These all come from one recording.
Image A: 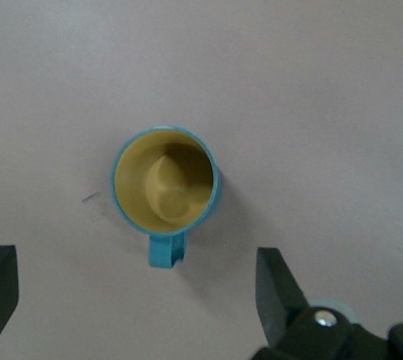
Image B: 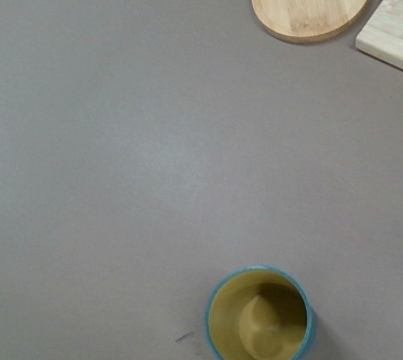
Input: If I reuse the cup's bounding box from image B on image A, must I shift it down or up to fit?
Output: up
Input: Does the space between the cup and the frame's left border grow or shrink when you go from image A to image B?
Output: grow
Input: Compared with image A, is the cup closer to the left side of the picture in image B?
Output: no
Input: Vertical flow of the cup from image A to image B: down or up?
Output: down
